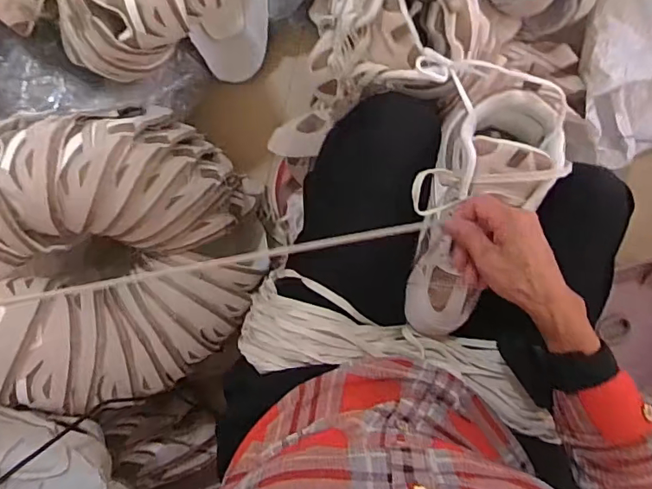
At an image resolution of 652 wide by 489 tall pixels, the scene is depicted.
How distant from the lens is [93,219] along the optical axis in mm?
608

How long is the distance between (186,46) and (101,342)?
0.488 m

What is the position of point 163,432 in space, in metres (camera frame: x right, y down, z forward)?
(-0.259, 0.300, 0.797)

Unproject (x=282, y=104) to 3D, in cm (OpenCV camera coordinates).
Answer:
(-7.9, -25.5, 90.6)

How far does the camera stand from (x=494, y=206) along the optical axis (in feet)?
1.371

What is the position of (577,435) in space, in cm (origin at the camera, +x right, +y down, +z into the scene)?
(20.9, 15.9, 41.6)

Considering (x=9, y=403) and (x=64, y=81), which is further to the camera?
(x=64, y=81)

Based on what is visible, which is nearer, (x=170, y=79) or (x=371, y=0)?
(x=371, y=0)

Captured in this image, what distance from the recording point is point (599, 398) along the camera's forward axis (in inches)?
15.78

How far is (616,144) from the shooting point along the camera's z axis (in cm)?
88.7

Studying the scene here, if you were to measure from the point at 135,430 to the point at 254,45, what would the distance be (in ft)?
2.164

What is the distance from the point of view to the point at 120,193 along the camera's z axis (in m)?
0.614

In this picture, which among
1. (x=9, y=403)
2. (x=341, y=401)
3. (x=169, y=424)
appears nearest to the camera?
(x=341, y=401)

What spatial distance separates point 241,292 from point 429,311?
1.020 feet

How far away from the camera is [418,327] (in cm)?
53.5

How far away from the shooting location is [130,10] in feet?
1.983

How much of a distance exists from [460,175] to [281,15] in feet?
1.670

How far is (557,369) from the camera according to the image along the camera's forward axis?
0.420 meters

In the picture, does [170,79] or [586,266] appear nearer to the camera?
[586,266]

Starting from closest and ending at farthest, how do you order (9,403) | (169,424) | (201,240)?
(9,403)
(201,240)
(169,424)

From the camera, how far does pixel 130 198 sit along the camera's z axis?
0.622m

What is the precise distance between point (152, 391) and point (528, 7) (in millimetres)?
756

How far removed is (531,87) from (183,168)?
16.82 inches
